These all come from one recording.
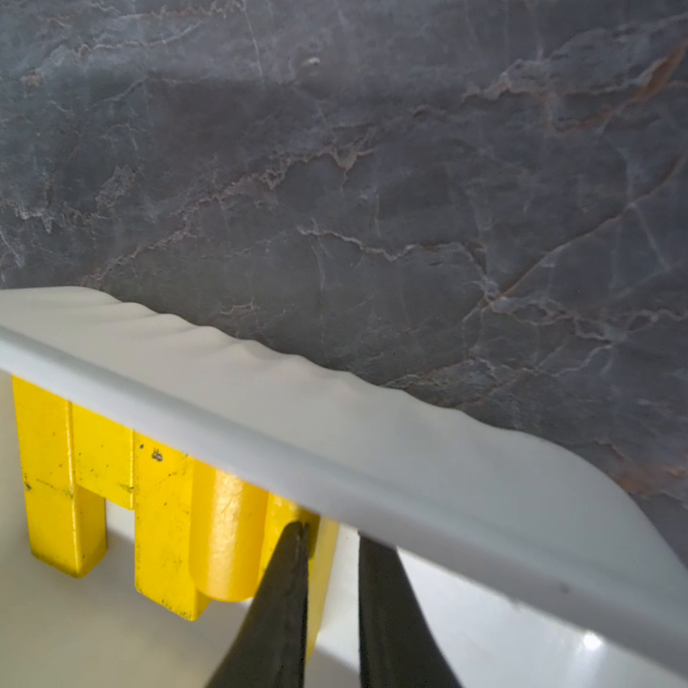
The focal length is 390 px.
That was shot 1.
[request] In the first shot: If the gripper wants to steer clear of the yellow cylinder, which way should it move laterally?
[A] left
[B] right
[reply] B
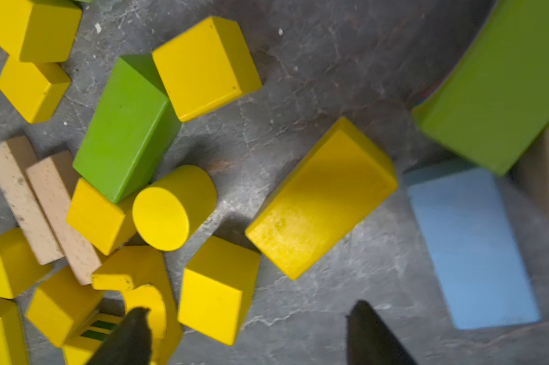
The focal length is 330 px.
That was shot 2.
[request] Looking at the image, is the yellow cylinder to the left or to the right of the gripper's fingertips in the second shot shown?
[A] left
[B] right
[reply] A
